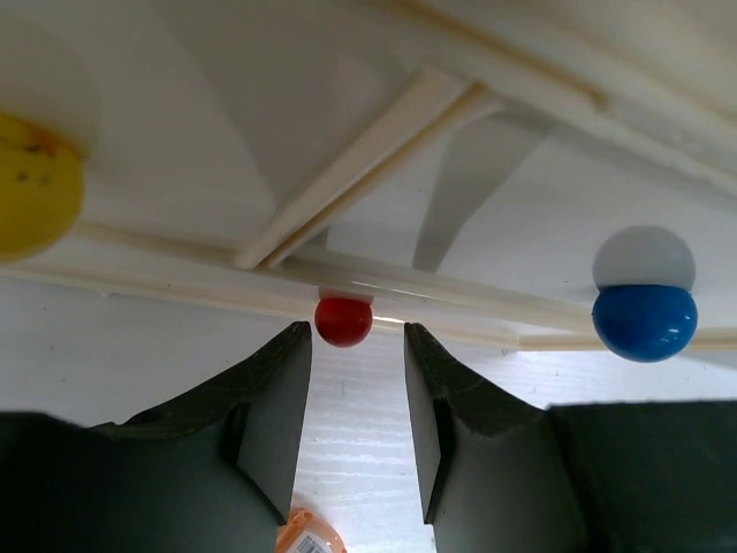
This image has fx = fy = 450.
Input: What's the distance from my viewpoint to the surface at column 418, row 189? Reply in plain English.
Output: The distance from the camera to the surface at column 418, row 189 is 6.2cm.
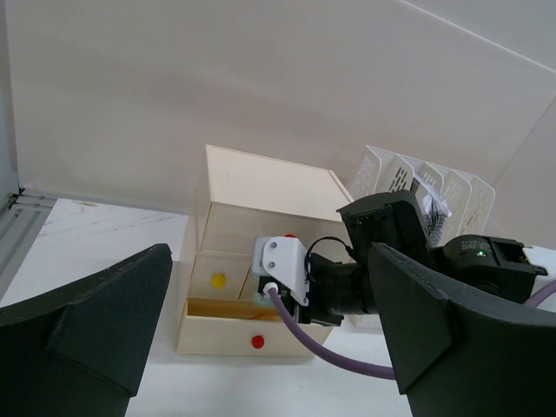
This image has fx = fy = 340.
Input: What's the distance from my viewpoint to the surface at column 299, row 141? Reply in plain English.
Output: The distance from the camera to the surface at column 299, row 141 is 77.0cm.
